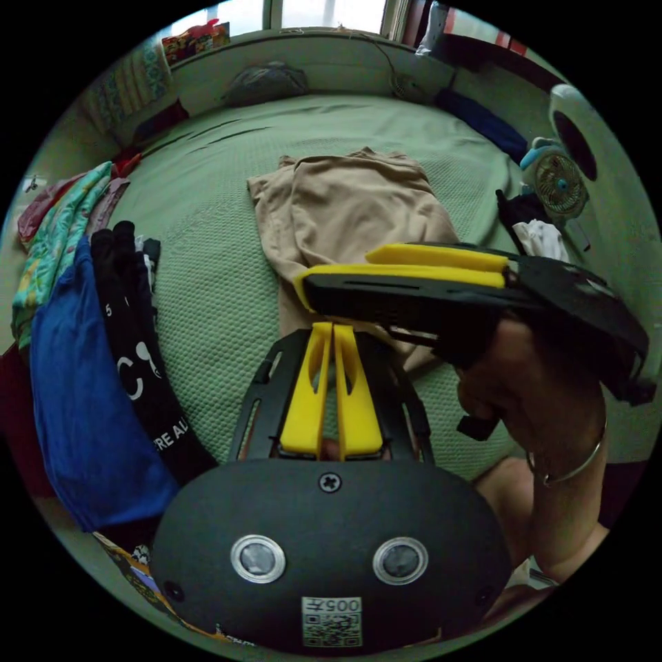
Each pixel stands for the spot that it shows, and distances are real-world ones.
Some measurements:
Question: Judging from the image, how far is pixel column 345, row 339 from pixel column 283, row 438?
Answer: Best guess: 6.4 cm.

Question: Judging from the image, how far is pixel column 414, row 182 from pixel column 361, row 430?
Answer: Best guess: 35.2 cm.

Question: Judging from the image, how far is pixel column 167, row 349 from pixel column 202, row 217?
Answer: Best guess: 19.9 cm.

